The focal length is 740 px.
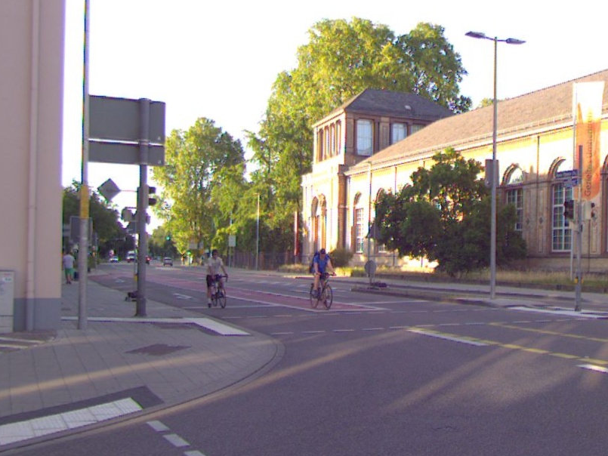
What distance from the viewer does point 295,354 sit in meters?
11.6

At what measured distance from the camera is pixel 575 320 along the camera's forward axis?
16.3 metres

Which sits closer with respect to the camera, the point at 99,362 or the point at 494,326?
the point at 99,362

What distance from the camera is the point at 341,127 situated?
77.3 metres

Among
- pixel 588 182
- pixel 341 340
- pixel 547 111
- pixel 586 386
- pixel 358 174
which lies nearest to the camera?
pixel 586 386

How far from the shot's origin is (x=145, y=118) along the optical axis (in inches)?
740

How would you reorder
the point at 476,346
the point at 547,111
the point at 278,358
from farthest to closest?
the point at 547,111, the point at 476,346, the point at 278,358

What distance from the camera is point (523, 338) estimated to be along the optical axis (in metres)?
13.0

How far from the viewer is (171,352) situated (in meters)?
11.3

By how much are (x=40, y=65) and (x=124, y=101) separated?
4.69 meters

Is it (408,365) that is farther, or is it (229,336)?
(229,336)

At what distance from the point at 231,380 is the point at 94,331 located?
4.88 meters

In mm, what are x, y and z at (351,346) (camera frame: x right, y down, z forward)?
(811, 1902, 12297)

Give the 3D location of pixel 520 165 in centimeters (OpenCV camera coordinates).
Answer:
(1467, -402, 4906)

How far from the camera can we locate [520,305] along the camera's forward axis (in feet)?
69.3

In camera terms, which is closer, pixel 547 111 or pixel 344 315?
pixel 344 315

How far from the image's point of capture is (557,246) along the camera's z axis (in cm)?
4562

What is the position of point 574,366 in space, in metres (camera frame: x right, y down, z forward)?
(3.71, 1.82, 9.81)

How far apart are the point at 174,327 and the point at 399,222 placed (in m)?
33.7

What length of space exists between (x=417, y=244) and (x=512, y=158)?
8625 mm

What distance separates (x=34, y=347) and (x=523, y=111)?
46.7 m

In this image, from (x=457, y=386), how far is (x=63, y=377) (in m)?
4.68

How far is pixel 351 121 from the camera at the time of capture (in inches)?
3055
